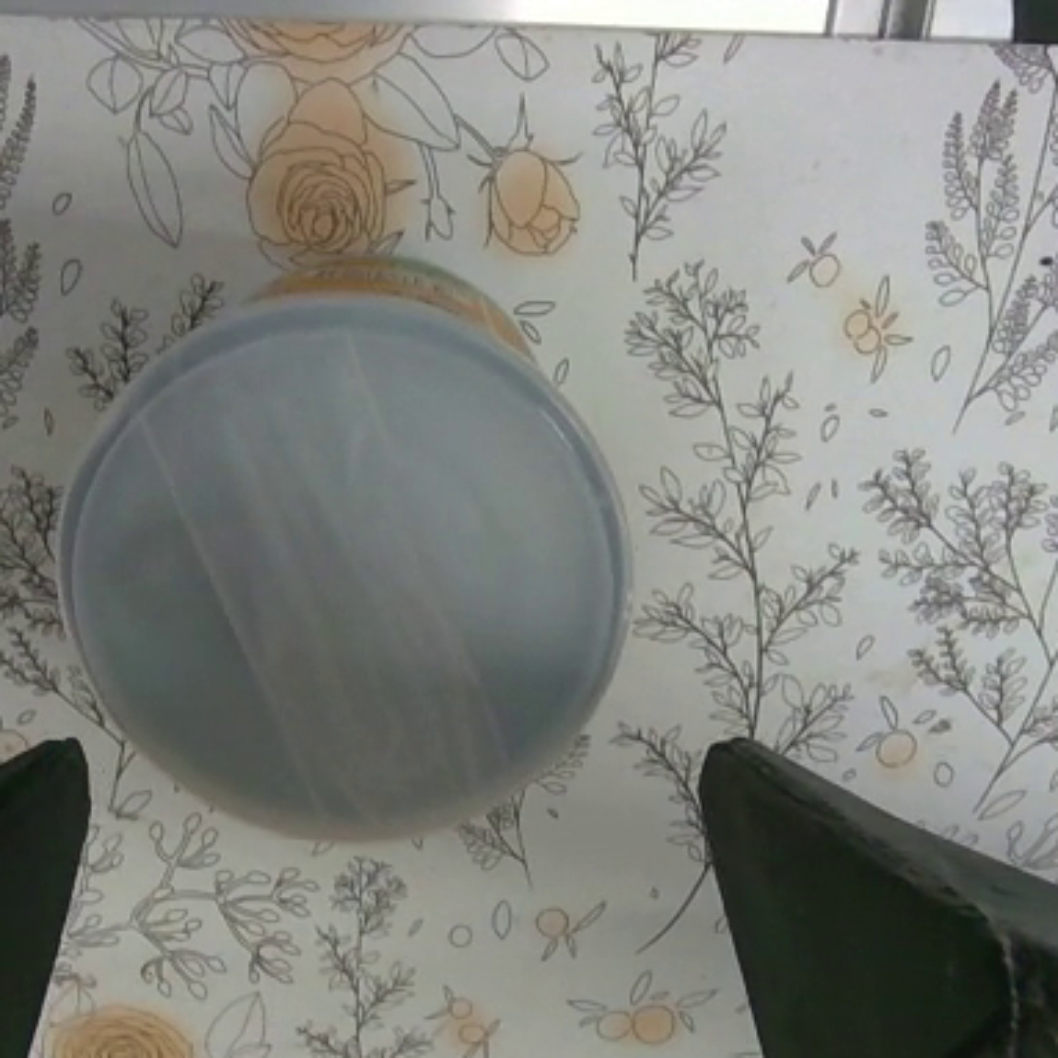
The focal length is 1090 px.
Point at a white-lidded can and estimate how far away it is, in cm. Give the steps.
Pixel: (343, 600)
Edge pixels: (185, 341), (506, 797)
Size in pixels = √((506 − 185)² + (797 − 341)²) = 558 px
Real size ≈ 7.4 cm
Depth = focal length × real size / size in pixels = 1090 × 7.4 / 558 = 14.5 cm
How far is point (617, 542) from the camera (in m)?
0.139
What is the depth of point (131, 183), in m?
0.201
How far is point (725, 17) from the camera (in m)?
0.204
